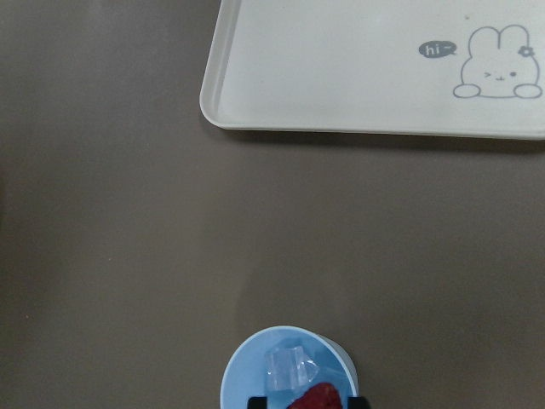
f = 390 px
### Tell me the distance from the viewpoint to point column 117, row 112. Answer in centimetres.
~41.2 cm

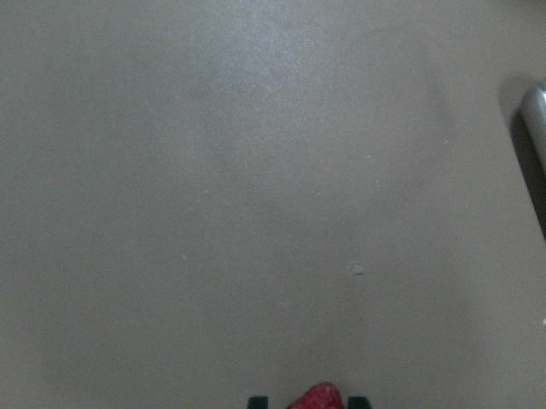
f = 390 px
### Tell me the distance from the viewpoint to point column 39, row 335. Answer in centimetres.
~16.2 cm

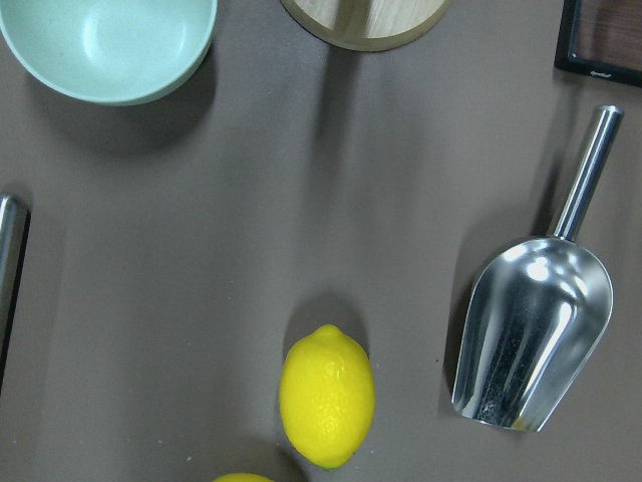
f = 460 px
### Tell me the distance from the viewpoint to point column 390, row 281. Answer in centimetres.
~35.3 cm

